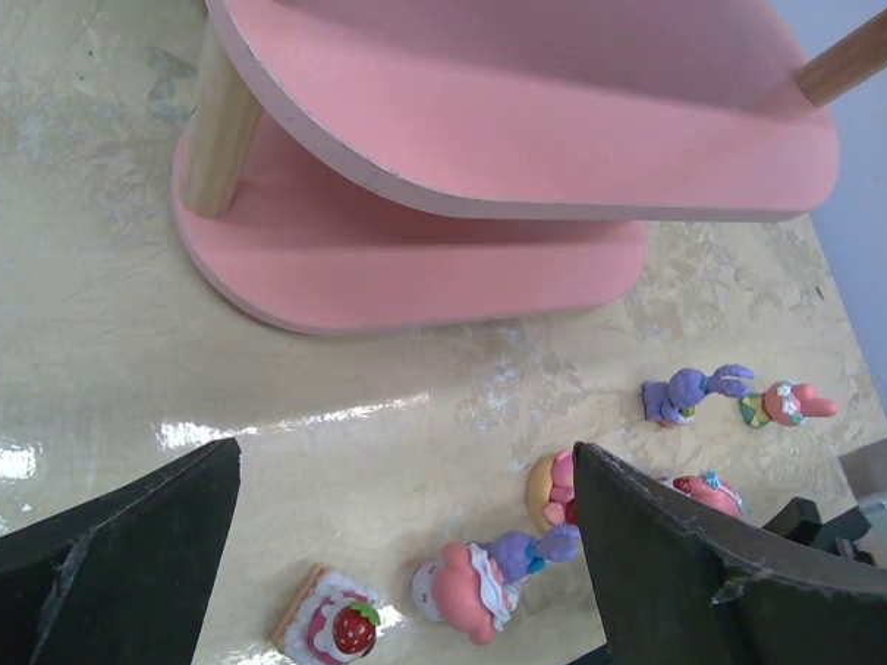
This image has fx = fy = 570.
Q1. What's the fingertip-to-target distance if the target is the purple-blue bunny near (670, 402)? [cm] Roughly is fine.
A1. ~39 centimetres

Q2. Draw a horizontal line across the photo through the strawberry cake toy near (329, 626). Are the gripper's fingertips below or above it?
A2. above

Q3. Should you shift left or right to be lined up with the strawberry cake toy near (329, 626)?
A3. left

